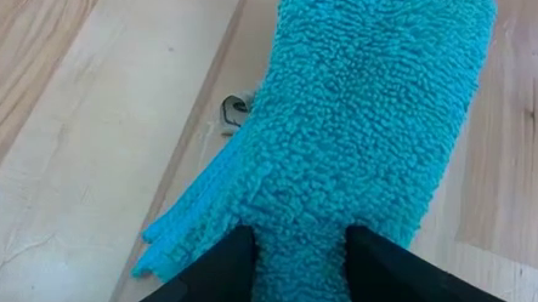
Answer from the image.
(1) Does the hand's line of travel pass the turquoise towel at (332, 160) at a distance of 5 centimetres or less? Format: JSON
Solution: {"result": true}
